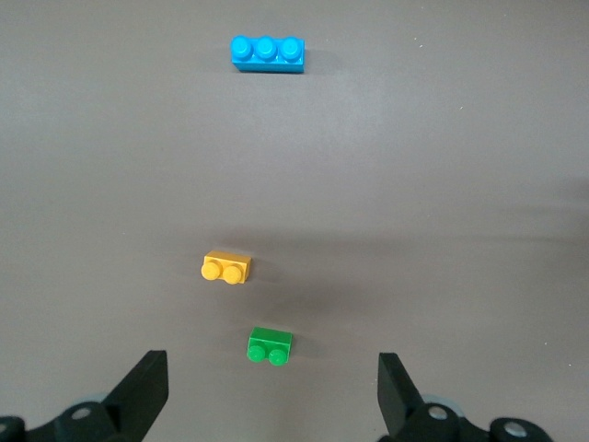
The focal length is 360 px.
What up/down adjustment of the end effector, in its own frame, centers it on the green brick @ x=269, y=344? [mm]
down 147 mm
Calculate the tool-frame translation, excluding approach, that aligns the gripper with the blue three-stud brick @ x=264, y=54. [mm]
left 32 mm; up 253 mm
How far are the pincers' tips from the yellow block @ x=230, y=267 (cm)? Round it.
35 cm
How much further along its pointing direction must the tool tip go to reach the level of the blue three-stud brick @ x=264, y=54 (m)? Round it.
0.31 m
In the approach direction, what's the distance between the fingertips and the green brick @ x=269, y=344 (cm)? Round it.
35 cm
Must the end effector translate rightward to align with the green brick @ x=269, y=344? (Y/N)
N
